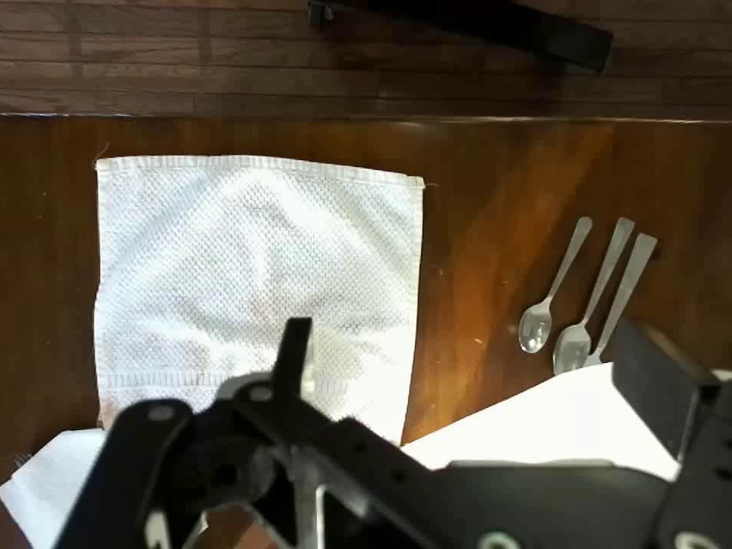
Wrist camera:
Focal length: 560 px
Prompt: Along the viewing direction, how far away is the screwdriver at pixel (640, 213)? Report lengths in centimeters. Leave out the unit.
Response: not in this picture

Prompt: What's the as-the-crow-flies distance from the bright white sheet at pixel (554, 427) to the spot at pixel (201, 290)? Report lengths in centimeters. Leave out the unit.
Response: 33.1

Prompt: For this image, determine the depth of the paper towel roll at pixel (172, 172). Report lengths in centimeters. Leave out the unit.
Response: no paper towel roll in this image

